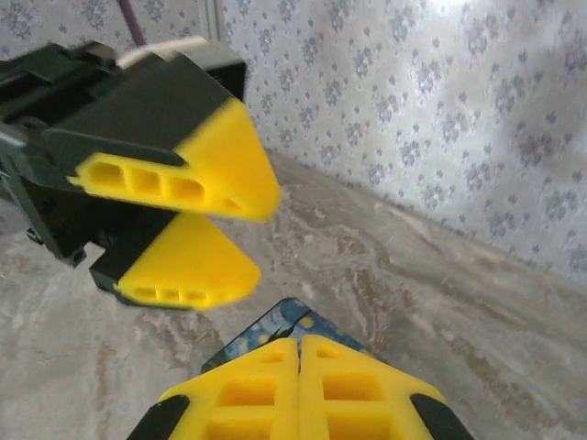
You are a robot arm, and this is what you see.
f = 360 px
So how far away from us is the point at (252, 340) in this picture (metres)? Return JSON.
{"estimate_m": 0.352}
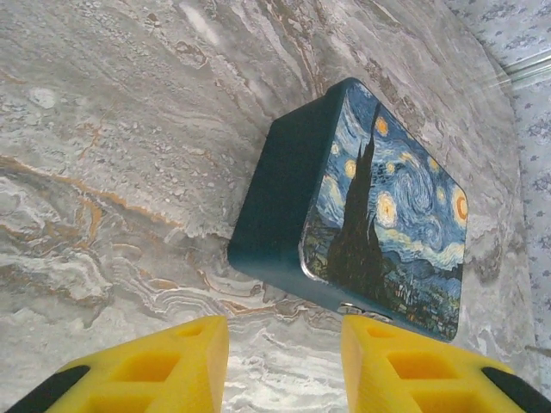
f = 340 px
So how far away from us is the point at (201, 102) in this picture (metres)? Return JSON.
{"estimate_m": 0.223}
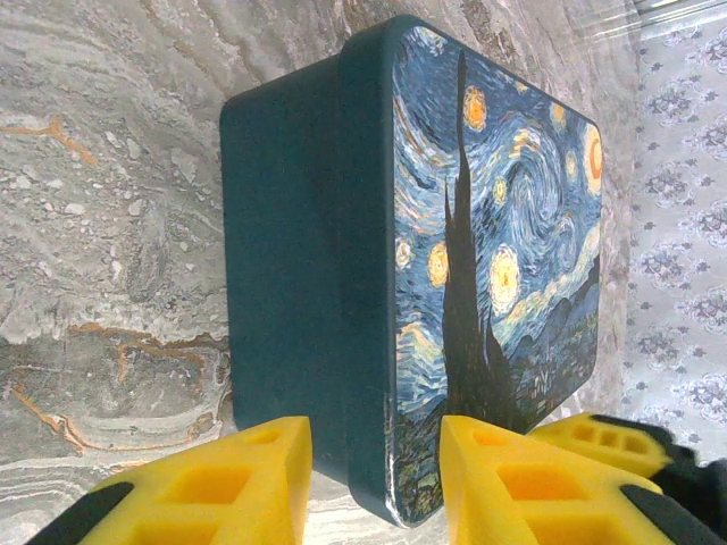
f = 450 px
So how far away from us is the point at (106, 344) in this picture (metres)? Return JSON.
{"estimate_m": 0.127}
